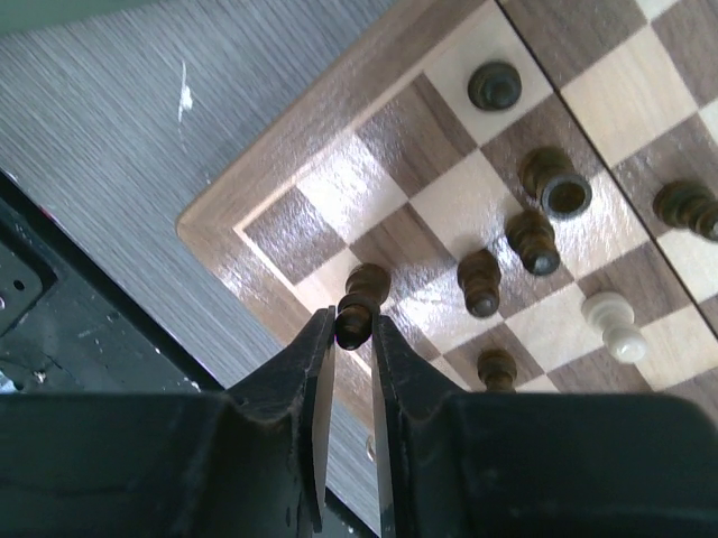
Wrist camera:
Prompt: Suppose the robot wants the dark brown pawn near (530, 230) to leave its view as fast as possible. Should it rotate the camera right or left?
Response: left

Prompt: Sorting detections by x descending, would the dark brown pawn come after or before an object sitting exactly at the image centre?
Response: before

